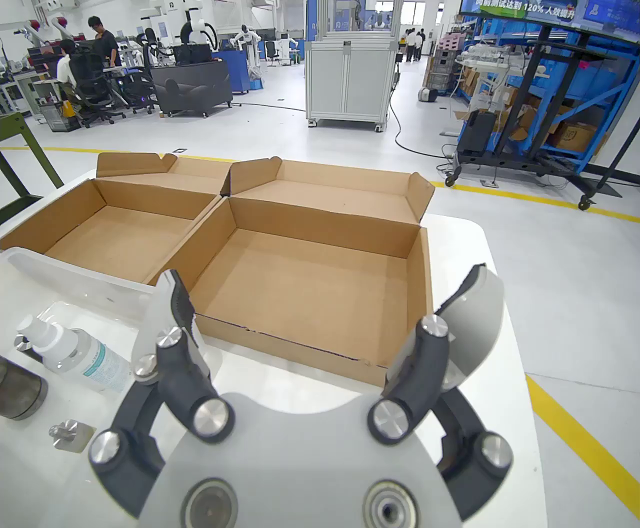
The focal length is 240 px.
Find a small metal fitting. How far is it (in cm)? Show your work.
Location: (67, 431)
Endpoints: (64, 450), (75, 420)
Span in pixels = √((75 − 64)² + (450 − 420)²) = 32 px
Real span ≈ 2.6 cm
Depth = focal length × real span / span in pixels = 240 × 2.6 / 32 = 19.5 cm
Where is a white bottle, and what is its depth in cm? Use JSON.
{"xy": [75, 352], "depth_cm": 19.6}
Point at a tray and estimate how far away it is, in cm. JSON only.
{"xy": [75, 281], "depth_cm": 27.8}
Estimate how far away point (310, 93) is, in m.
2.503
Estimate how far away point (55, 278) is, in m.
0.297
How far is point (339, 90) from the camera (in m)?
2.425
